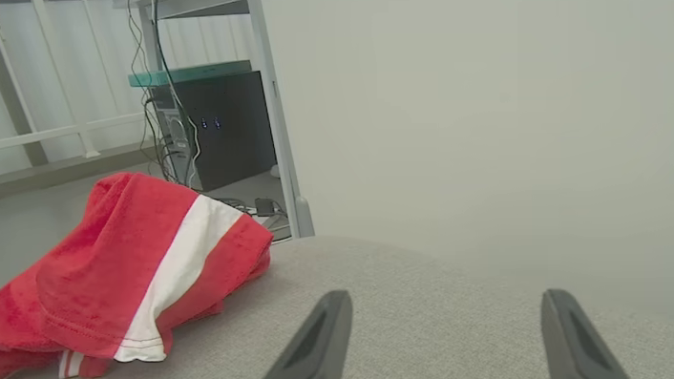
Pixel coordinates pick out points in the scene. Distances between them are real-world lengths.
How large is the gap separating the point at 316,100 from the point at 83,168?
213.7cm

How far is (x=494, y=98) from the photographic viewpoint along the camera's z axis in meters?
0.743

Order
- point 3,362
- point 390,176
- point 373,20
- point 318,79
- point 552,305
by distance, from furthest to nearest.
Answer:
1. point 318,79
2. point 390,176
3. point 373,20
4. point 3,362
5. point 552,305

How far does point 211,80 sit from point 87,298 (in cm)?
180.7

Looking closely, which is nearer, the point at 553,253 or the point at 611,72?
the point at 611,72

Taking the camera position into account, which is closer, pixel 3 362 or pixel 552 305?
pixel 552 305

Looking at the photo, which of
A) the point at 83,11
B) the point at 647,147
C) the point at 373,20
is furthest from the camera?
the point at 83,11

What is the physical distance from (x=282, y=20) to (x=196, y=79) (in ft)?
3.378

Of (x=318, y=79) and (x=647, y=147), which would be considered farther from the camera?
(x=318, y=79)

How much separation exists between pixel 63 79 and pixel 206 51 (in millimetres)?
696

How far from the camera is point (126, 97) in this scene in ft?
9.659

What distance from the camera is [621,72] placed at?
1.914 ft

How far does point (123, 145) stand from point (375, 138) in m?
2.310

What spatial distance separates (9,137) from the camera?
2.641m

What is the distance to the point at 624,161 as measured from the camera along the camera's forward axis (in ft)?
1.978

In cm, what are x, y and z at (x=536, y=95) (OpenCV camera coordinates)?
(29.5, -14.3, 68.6)

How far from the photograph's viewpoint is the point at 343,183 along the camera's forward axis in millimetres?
1086

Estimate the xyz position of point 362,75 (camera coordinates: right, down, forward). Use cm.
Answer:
(5.2, -21.4, 94.7)

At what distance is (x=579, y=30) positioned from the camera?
615mm

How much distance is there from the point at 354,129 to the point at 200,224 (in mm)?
617

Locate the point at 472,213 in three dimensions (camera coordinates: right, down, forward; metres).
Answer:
(0.243, 0.040, 0.832)

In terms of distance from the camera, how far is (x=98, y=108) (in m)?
2.869

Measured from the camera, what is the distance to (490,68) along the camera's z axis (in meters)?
0.736
